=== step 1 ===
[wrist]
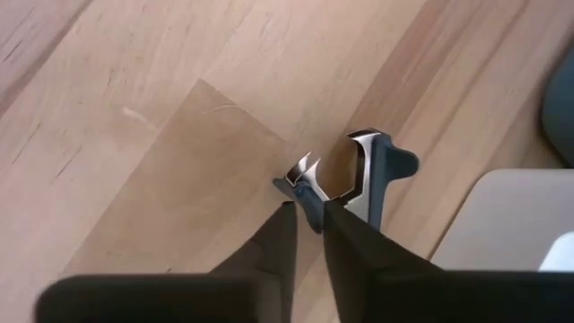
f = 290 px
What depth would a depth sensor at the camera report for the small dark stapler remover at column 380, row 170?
12.8 cm
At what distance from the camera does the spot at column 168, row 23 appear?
11.6 cm
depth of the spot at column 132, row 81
11.5 cm
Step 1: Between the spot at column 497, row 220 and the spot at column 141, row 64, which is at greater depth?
the spot at column 497, row 220
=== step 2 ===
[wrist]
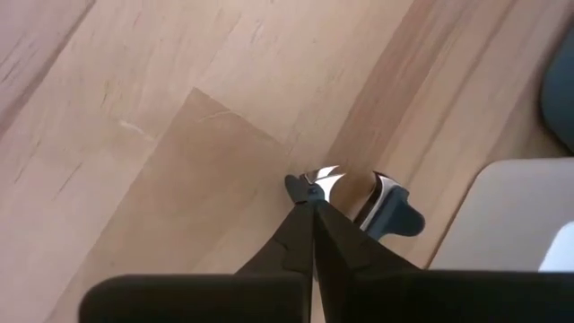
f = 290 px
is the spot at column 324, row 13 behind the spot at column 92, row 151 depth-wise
yes
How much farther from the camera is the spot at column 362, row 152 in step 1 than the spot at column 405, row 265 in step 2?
6.4 cm
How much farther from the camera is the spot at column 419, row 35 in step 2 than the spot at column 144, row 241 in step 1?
2.9 cm
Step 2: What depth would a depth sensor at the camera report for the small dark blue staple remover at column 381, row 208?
13.6 cm
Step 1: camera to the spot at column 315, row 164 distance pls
13.8 cm
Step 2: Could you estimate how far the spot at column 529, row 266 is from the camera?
11.6 cm
